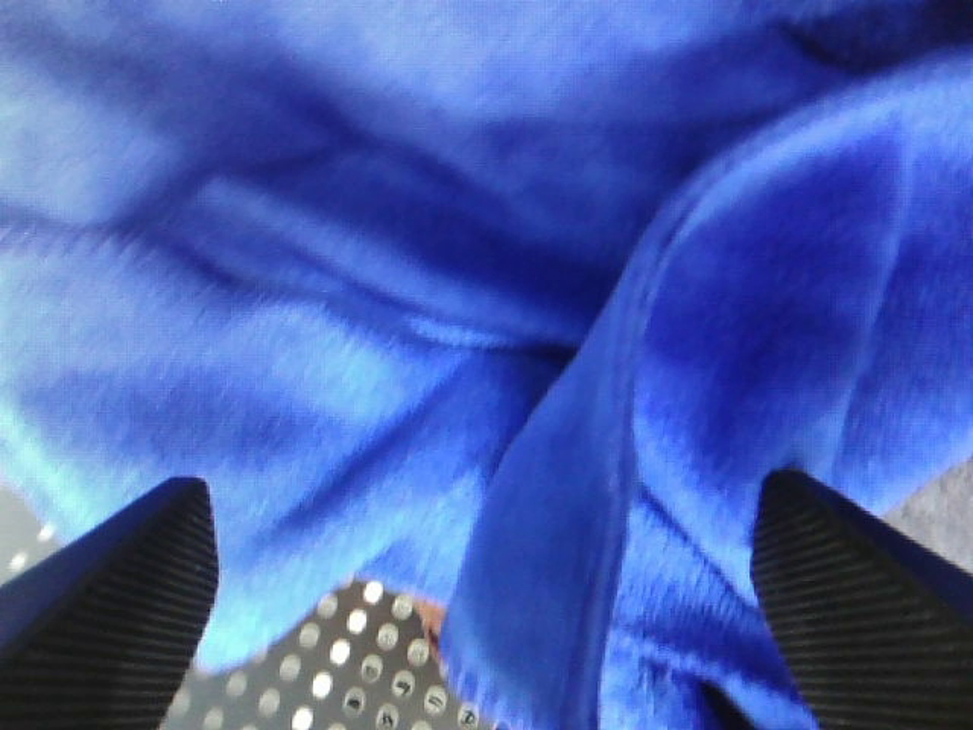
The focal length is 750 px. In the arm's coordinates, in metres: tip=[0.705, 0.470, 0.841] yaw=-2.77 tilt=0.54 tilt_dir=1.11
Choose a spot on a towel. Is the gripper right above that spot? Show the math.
Towel: at (458, 274)
Going straight down, the gripper lands at: (483, 529)
Error right in the image ≈ -0.023 m
Error up in the image ≈ 0.018 m
Image right, in the arm's axes = (cos(yaw), sin(yaw)) = (cos(-2.77), sin(-2.77)) = (-0.932, -0.363)
Image up, in the arm's axes = (-sin(yaw), cos(yaw)) = (0.363, -0.932)
Move = error right × image right + error up × image up = -0.023 × (-0.932, -0.363) + 0.018 × (0.363, -0.932) = (0.028, -0.008) m
Goal = tip + move = (0.705, 0.470) + (0.028, -0.008) = (0.733, 0.462) m
Distance to move = √(0.028² + (-0.008)²) = 0.029 m
Lined up (within 0.02 m)? 0.029 ≥ 0.02, so no
